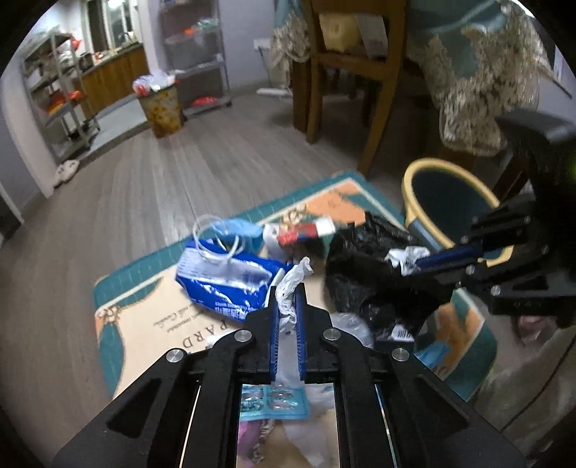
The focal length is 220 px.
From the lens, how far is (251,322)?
0.09 m

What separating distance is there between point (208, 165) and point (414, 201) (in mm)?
764

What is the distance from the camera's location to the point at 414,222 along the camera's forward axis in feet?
0.95

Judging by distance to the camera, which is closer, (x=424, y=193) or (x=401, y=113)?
(x=424, y=193)

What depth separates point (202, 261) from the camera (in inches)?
8.98

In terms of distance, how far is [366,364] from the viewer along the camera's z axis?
0.06m

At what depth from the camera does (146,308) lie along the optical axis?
24.3 centimetres

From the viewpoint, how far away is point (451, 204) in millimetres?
417

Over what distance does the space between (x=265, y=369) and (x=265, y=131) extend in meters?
1.05

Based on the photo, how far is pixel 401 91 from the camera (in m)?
0.47

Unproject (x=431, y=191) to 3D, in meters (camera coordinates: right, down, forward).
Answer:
(0.321, -0.104, 0.416)

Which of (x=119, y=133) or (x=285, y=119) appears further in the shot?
(x=119, y=133)

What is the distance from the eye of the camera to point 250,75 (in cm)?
127.9

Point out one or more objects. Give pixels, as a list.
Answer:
- clear plastic bag (293, 279)

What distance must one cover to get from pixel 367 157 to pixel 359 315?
613 millimetres

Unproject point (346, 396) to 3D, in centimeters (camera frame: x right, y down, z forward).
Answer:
(1.6, 4.6, 5.0)

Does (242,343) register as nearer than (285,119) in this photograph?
Yes

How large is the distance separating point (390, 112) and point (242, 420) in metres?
0.72
